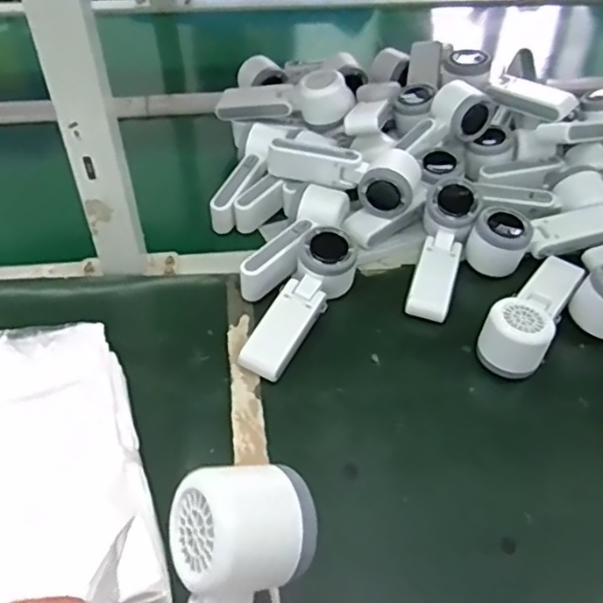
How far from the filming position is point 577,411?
560 mm

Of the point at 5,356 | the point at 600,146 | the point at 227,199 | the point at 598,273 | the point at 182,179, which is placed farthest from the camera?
the point at 182,179

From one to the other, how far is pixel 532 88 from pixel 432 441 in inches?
18.19

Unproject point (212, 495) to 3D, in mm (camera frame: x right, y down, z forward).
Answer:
(-41, 90, 294)

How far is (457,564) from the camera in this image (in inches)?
18.64

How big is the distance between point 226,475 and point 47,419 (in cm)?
21.8

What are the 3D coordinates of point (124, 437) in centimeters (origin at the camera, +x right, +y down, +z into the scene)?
(-13.9, 10.7, 49.5)

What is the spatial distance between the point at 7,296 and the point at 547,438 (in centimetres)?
51.8

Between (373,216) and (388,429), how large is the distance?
0.247m

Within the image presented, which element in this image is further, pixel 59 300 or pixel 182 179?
pixel 182 179

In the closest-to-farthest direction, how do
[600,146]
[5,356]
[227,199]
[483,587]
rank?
[483,587]
[5,356]
[227,199]
[600,146]

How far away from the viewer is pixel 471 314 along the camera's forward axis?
64.2 centimetres

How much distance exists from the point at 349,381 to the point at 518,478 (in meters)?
0.163

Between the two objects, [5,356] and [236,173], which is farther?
[236,173]

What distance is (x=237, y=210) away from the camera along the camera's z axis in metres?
0.697

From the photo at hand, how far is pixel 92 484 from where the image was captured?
0.451 meters

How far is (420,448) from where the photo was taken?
1.764 ft

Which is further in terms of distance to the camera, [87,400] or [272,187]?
[272,187]

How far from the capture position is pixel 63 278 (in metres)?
0.636

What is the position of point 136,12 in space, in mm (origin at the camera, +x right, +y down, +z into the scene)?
(-298, -521, 1140)

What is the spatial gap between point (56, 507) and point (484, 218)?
1.563 feet

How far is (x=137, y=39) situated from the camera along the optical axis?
1.176 metres

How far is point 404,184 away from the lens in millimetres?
660
